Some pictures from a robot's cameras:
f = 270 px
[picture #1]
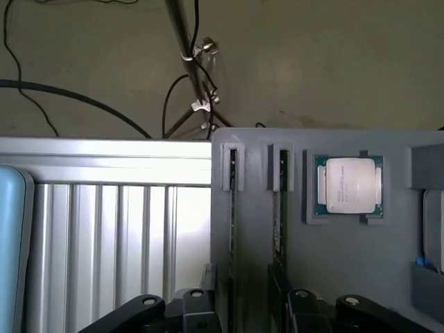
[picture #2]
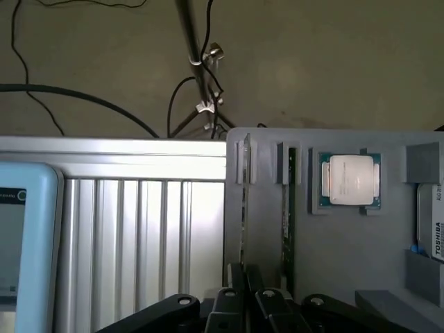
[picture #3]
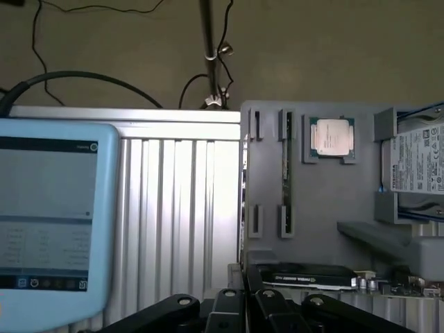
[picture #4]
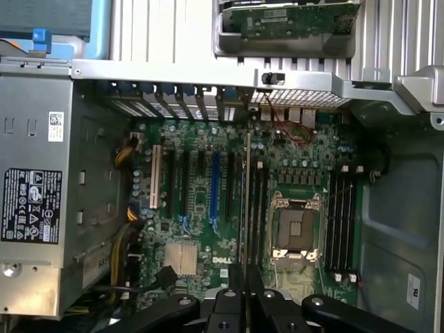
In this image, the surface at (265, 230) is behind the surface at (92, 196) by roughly 3.9 in.
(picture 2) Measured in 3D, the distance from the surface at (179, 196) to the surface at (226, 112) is 36.0 in.
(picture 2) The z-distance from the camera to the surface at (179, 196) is 9.9 in.
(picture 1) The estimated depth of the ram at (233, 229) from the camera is 8.4 in.
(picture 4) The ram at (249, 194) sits 15.0 in from the camera.
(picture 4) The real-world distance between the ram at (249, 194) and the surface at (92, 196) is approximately 7.9 in.
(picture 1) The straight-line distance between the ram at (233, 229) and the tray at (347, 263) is 3.8 in.
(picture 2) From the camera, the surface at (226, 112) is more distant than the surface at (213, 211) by 34.4 in.
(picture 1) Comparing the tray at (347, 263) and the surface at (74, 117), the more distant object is the surface at (74, 117).
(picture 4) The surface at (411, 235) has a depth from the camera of 11.0 in.
